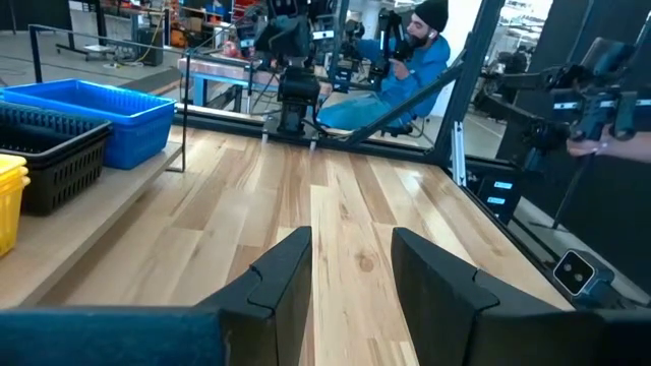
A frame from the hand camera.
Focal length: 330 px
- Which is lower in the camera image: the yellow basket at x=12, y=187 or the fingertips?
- The fingertips
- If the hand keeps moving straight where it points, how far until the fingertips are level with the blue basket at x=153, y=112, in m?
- 0.310 metres
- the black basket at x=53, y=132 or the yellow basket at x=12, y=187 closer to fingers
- The yellow basket
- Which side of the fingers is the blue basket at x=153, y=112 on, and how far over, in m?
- Left by 0.226 metres
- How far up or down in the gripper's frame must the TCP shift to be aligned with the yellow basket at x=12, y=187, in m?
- Down by 0.024 metres
